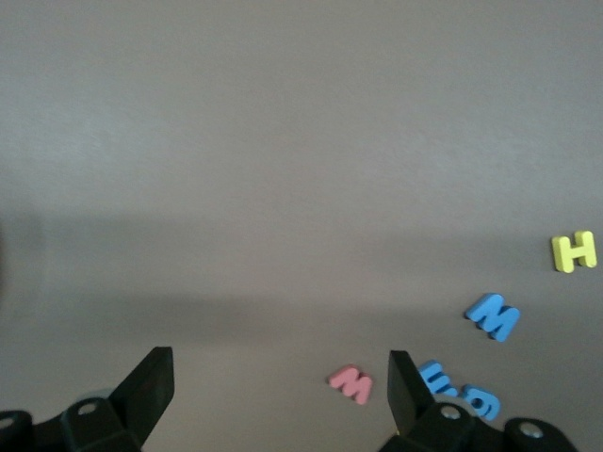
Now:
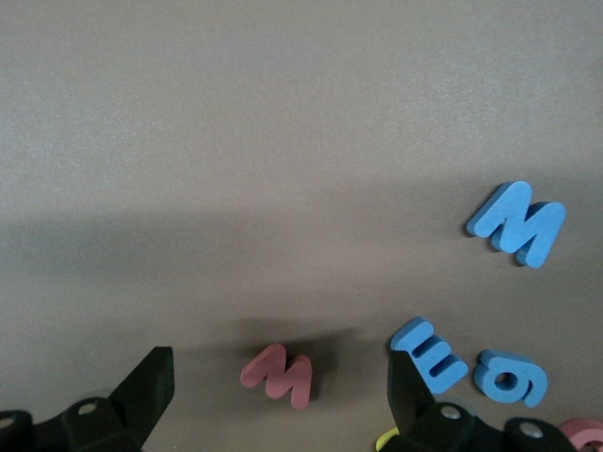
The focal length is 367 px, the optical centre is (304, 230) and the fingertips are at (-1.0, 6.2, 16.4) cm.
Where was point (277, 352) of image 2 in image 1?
[354, 370]
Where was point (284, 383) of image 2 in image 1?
[354, 388]
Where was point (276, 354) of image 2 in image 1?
[353, 371]
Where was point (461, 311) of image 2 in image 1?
[457, 360]
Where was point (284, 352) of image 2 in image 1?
[357, 370]
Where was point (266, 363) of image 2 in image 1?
[345, 375]
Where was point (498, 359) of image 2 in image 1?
[474, 390]
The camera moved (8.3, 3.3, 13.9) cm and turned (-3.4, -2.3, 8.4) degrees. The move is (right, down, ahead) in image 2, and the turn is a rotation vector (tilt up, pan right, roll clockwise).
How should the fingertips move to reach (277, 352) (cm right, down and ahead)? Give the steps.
Match in image 1: (354, 370)
Lens distortion: small
With the camera's turn undone = (354, 370) rotated by (3.4, 2.3, -8.4) degrees = (386, 337)
Parallax in x = 386 - 277 = 109 px
Pixels from centre = 386 - 304 = 82 px
Depth = (focal length * move right - pixels from centre * move ahead) / parallax = (367 * 8.3 - 82 * 13.9) / 109 = (3046.1 - 1139.8) / 109 = 1906.3 / 109 = 17.5 cm
Right of the camera = (x - centre x) * depth / focal length = (277 - 304) * 17.5 / 367 = -1.3 cm
Down from the camera = (y - centre y) * depth / focal length = (352 - 230) * 17.5 / 367 = 5.8 cm
Offset = (right, down, depth) - fingertips = (-1.3, 5.8, 17.5) - (-1.0, 6.2, 16.4) = (-0.3, -0.4, 1.1) cm
Between the fingers? maybe
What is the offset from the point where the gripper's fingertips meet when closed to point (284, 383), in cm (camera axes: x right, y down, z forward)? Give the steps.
Match in image 1: (354, 388)
Lens distortion: small
With the camera's turn undone = (354, 388) rotated by (3.4, 2.3, -8.4) degrees = (388, 354)
Parallax in x = 388 - 284 = 104 px
Pixels from centre = 388 - 304 = 84 px
Depth = (focal length * move right - pixels from centre * move ahead) / parallax = (367 * 8.3 - 84 * 13.9) / 104 = (3046.1 - 1167.6) / 104 = 1878.5 / 104 = 18.1 cm
Right of the camera = (x - centre x) * depth / focal length = (284 - 304) * 18.1 / 367 = -1.0 cm
Down from the camera = (y - centre y) * depth / focal length = (383 - 230) * 18.1 / 367 = 7.5 cm
Offset = (right, down, depth) - fingertips = (-1.0, 7.5, 18.1) - (-1.0, 6.2, 16.4) = (0.0, 1.3, 1.7) cm
Between the fingers? no
